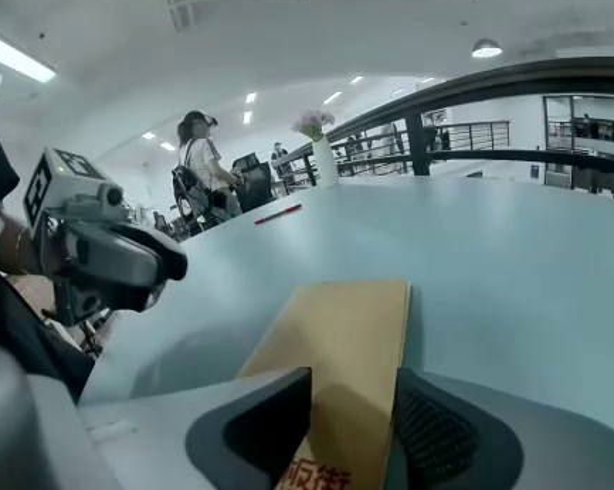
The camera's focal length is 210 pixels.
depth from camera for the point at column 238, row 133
700.6 cm
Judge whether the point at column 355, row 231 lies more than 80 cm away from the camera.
Nope
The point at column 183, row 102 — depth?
296.8 cm
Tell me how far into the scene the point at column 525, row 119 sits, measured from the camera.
404.2 cm
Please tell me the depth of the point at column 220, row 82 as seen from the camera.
300.0 cm
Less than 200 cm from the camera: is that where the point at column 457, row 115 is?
Nope
